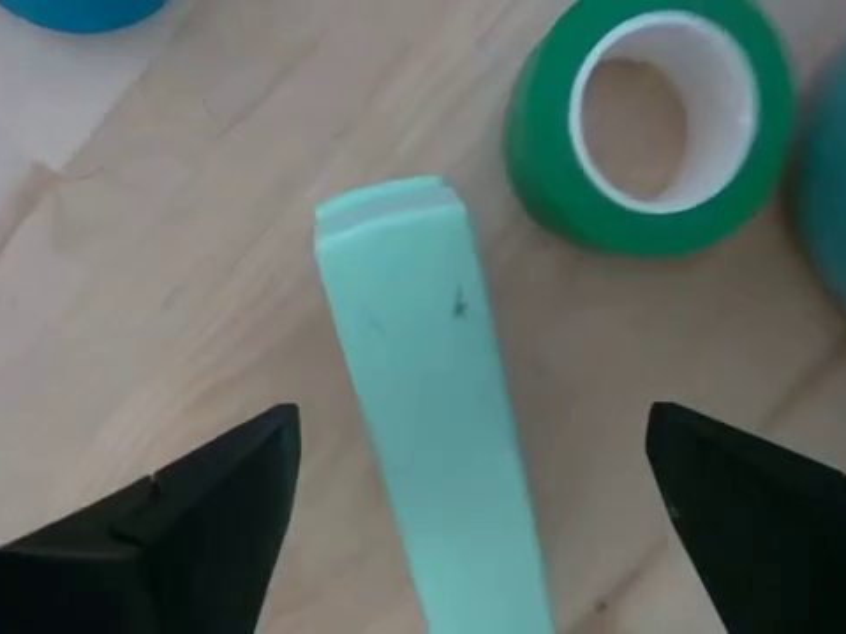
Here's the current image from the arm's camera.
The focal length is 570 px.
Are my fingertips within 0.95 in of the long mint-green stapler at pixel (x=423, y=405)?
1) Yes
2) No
1
